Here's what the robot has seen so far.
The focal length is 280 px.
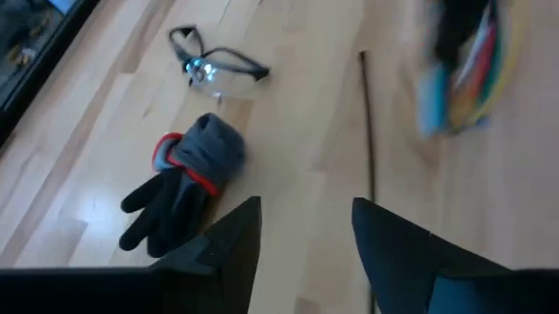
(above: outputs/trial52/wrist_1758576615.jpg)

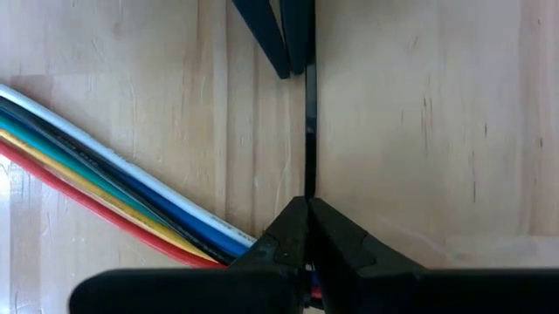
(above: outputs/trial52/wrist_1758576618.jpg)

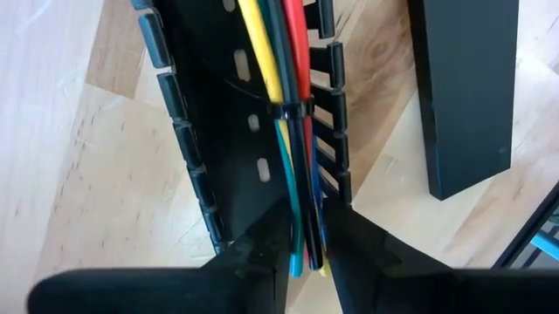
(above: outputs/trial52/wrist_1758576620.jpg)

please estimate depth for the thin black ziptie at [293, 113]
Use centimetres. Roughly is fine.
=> 8cm
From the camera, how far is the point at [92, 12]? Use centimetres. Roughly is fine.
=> 10cm
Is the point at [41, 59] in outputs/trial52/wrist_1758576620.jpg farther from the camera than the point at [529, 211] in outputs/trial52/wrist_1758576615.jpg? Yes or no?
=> no
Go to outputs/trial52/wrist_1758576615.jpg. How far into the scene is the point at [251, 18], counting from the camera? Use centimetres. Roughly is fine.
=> 37cm
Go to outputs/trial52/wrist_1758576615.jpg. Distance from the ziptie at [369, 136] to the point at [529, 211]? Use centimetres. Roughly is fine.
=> 13cm
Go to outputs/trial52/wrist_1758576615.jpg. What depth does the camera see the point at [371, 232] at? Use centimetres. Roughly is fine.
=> 9cm
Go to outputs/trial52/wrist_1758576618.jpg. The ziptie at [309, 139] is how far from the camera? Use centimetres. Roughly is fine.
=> 11cm
